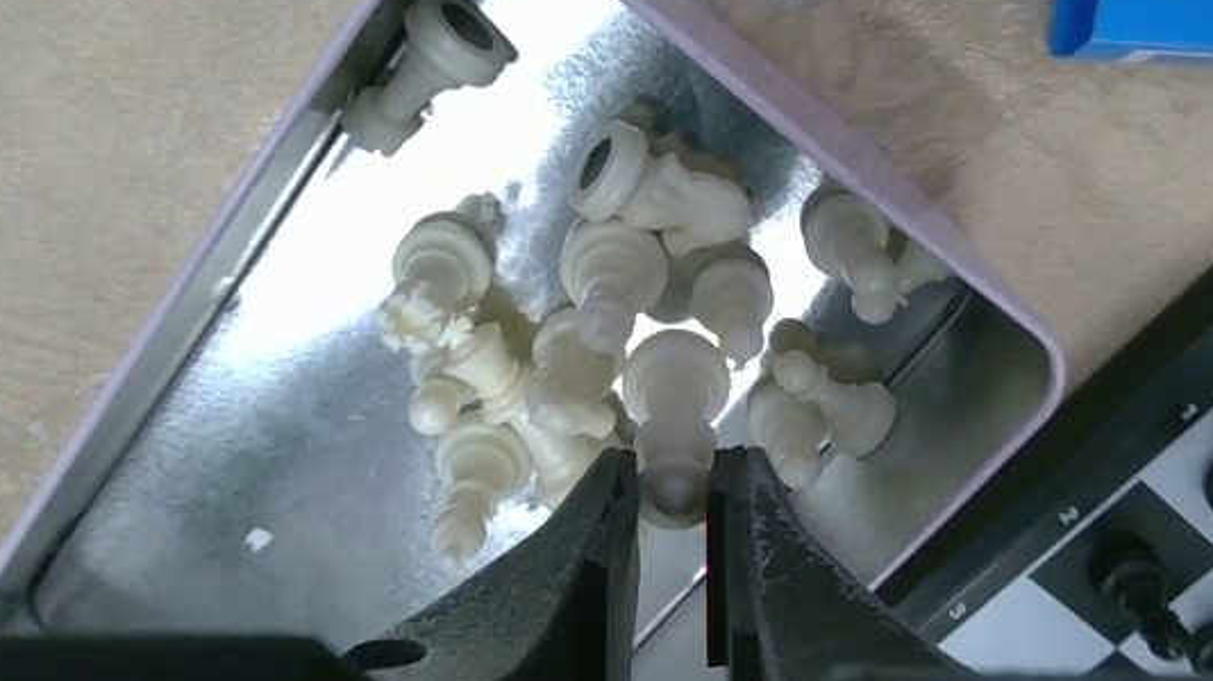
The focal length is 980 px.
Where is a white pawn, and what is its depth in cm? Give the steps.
Position in the image: (859, 407)
Opposite edges: (803, 352), (881, 442)
Span in pixels = √((881 - 803)² + (442 - 352)²) = 119 px
Real span ≈ 2.3 cm
Distance = focal length · real span / span in pixels = 980 · 2.3 / 119 = 18.9 cm
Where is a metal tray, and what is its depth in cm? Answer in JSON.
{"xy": [244, 441], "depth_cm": 19.5}
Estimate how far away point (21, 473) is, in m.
0.20
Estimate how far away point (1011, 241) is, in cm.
19.3
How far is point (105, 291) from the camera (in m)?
0.18
